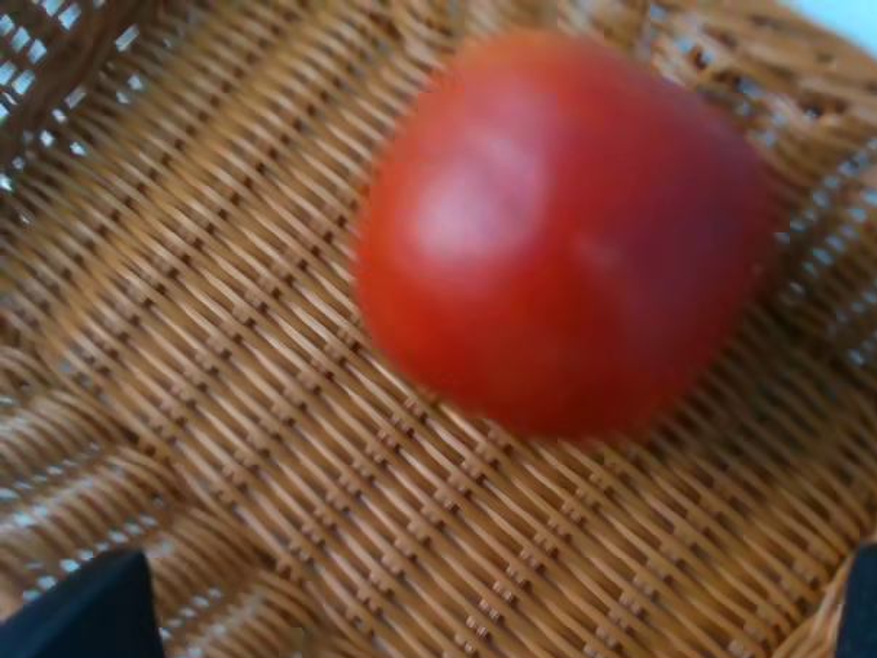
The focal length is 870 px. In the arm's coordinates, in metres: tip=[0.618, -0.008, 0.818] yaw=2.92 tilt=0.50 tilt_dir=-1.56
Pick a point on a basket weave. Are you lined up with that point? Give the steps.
Basket weave: pixel (218, 365)
Going straight down, the gripper lands at: (528, 517)
Offset right in the image ≈ -0.082 m
Offset up in the image ≈ 0.039 m
Image right, in the arm's axes = (cos(yaw), sin(yaw)) = (cos(2.92), sin(2.92)) = (-0.976, 0.220)
Image up, in the arm's axes = (-sin(yaw), cos(yaw)) = (-0.220, -0.976)
Move = offset right × image right + offset up × image up = -0.082 × (-0.976, 0.220) + 0.039 × (-0.220, -0.976) = (0.071, -0.056) m
New position = tip + move = (0.618, -0.008) + (0.071, -0.056) = (0.689, -0.064) m
Length of the move = √(0.071² + (-0.056)²) = 0.090 m
Lined up (within 0.02 m)? 0.090 ≥ 0.02, so no
